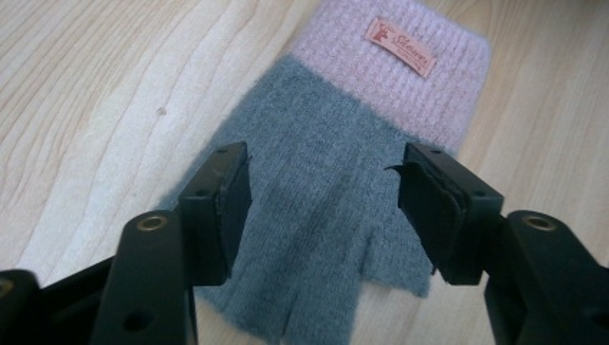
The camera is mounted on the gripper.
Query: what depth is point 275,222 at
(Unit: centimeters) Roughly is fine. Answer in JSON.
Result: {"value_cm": 13}
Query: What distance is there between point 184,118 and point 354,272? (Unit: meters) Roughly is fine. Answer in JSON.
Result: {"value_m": 0.11}
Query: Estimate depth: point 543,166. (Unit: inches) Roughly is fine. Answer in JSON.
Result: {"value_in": 7}
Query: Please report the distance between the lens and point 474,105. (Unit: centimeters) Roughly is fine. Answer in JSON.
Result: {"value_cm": 17}
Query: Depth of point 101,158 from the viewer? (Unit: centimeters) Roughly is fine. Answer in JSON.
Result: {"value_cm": 14}
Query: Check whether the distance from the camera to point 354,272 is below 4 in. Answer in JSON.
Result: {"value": false}
